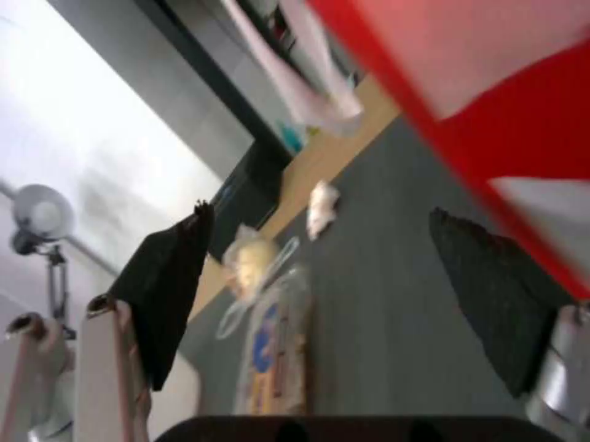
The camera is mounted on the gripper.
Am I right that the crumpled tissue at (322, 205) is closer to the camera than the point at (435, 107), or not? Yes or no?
No
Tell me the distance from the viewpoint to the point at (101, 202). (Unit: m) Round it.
0.91
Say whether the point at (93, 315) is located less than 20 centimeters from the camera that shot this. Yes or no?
Yes
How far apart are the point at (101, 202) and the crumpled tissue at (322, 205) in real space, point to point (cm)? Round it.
80
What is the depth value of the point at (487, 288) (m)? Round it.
0.09
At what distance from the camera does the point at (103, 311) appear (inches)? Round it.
3
